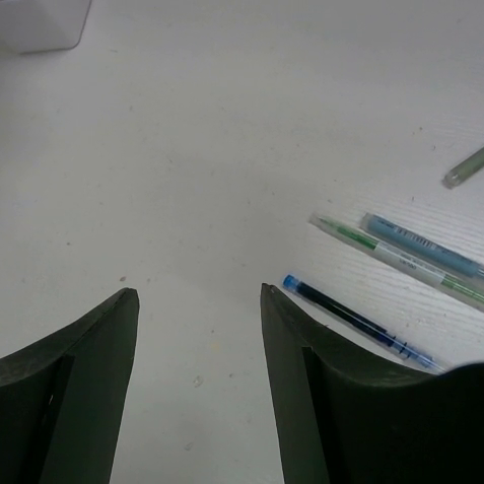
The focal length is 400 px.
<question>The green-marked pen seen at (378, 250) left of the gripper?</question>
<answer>No</answer>
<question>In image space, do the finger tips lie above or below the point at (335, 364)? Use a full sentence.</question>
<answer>In the photo, the finger tips are above the point at (335, 364).</answer>
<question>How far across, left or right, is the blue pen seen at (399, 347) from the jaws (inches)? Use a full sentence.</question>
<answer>Laterally, the blue pen seen at (399, 347) lies away from the gripper tips by 5.1 in right.</answer>
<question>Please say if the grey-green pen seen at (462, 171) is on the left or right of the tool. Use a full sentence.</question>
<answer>The grey-green pen seen at (462, 171) is positioned to the gripper's right.</answer>
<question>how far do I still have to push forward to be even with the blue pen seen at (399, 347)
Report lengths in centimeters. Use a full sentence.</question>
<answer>To be level with the blue pen seen at (399, 347), the gripper must still advance 3.5 cm.</answer>
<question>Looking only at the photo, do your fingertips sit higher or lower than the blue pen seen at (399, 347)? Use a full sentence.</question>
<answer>The fingertips are higher in the photo.</answer>
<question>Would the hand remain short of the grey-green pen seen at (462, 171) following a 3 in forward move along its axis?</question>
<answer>Yes</answer>
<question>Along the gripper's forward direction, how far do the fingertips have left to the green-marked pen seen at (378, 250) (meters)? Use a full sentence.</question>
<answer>In the pointing direction, the distance still to close between the jaws and the green-marked pen seen at (378, 250) is 0.098 m.</answer>
